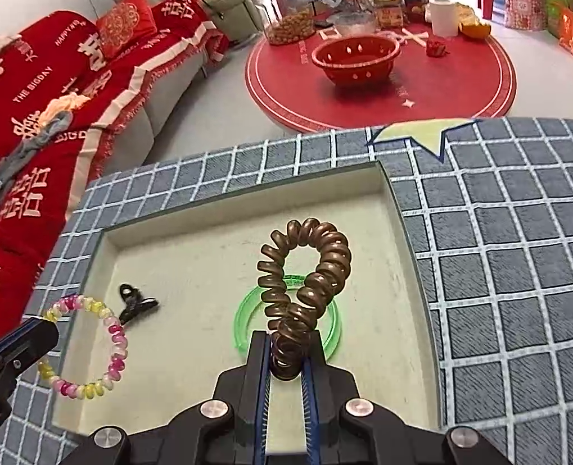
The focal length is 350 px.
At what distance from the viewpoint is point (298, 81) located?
73.8 cm

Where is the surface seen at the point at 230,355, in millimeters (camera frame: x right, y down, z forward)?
(-41, 89, 237)

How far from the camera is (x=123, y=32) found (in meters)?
1.618

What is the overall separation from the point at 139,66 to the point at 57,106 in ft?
1.316

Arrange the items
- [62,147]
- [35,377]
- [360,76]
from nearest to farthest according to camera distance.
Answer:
1. [35,377]
2. [360,76]
3. [62,147]

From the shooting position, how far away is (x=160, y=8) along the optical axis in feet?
5.374

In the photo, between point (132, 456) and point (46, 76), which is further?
point (46, 76)

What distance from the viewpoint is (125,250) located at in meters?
0.347

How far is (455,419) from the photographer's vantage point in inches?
6.62

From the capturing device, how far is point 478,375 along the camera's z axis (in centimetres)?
18.0

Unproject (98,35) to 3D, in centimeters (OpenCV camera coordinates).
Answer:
(-116.3, -126.2, 168.4)

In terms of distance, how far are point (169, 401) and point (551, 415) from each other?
0.265 meters

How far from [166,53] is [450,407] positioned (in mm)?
1759

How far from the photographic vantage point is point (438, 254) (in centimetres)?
24.4

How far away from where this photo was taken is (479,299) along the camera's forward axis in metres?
0.212

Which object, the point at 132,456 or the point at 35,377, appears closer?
the point at 132,456

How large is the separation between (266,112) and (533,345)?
0.636 metres

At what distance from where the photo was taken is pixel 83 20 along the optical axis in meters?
1.643

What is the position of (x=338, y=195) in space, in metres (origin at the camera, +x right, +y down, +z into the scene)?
(0.045, -0.032, 0.296)

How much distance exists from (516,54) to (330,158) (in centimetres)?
185.3

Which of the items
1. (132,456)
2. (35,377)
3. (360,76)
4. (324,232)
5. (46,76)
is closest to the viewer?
(132,456)

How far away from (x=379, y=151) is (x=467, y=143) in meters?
0.092

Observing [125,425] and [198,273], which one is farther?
[198,273]
